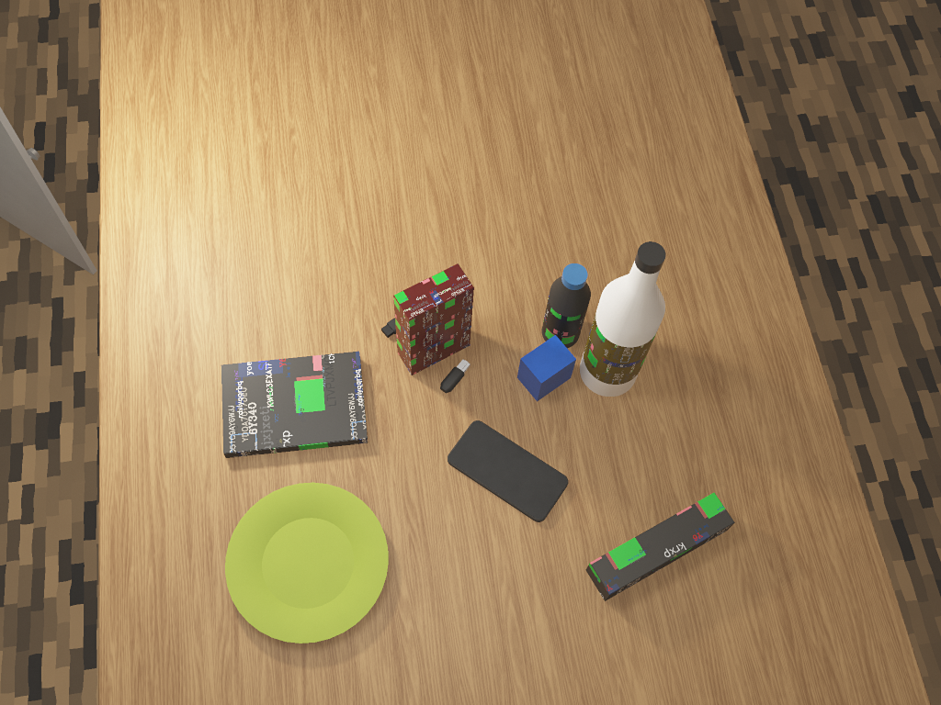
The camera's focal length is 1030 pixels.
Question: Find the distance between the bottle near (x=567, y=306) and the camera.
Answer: approximately 1.27 meters

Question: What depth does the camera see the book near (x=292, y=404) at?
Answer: approximately 1.31 meters

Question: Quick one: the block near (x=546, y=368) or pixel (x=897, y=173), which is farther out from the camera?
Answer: pixel (x=897, y=173)

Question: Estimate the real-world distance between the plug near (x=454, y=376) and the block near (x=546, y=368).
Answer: approximately 0.12 meters

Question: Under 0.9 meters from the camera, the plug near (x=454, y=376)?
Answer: nope

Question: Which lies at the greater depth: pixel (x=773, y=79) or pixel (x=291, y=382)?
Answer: pixel (x=773, y=79)

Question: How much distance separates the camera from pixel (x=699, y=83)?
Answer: approximately 1.58 meters

